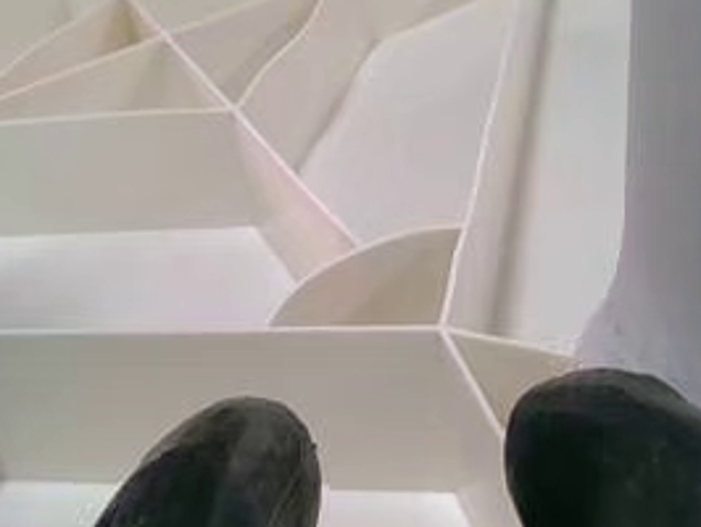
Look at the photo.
(1) How far apart, point to point, are pixel (206,443) and pixel (420,383)?
a) 2.3 inches b) 10.6 inches c) 22.7 inches d) 4.9 inches
Solution: a
(2) How far does pixel (185,122) lie from the point of view of this shot?
a) 10.2 inches b) 16.8 inches
Solution: a
(3) the depth at pixel (169,275)?
a) 19.3 inches b) 9.7 inches c) 4.9 inches
Solution: b
(4) Estimate how far from the lens pixel (217,270) is.
a) 13.6 inches b) 19.2 inches c) 9.6 inches d) 27.1 inches
Solution: c
(5) depth of pixel (420,383)
a) 5.4 inches b) 1.3 inches c) 2.6 inches d) 11.1 inches
Solution: a
(6) At what distance from the camera does pixel (235,478) appear?
a) 6.7 inches b) 4.5 inches c) 3.0 inches
Solution: c
(7) distance camera pixel (206,443)
a) 1.6 inches b) 3.2 inches
Solution: b
(8) I'd like the distance from the camera to pixel (296,443).
a) 2.0 inches b) 3.5 inches
Solution: b
